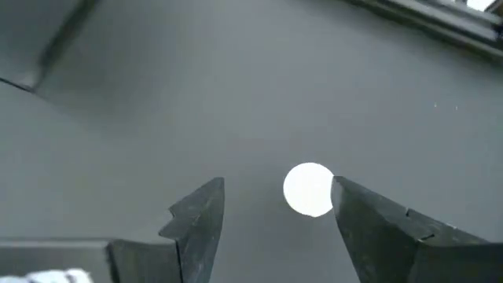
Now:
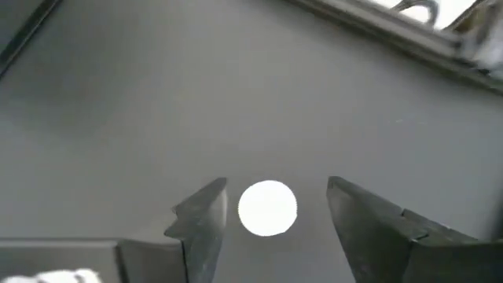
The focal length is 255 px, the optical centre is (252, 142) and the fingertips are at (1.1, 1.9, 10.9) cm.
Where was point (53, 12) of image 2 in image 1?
[93, 10]
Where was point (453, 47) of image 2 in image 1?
[495, 30]
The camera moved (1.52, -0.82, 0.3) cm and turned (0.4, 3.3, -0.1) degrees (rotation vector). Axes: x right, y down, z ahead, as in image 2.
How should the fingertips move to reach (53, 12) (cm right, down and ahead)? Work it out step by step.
Same point in image 1: (93, 10)
Lens distortion: small
Corrected for the turn = (93, 10) rotated by (-0.4, -3.3, 0.1) degrees = (73, 7)
Disparity in x = 73 - 53 = 20 px
Pixels from centre = 73 - 252 = -179 px
Depth = (focal length * move right - pixels from centre * move ahead) / disparity = (255 * 1.52 - (-179) * 0.3) / 20 = (387.6 - (-53.7)) / 20 = 441.3 / 20 = 22.1 cm
Right of the camera ≈ -17.5 cm
Down from the camera ≈ -11.4 cm
Offset = (right, down, depth) - fingertips = (-17.5, -11.4, 22.1) - (1.1, 1.9, 10.9) = (-18.6, -13.3, 11.2) cm
Between the fingers? no
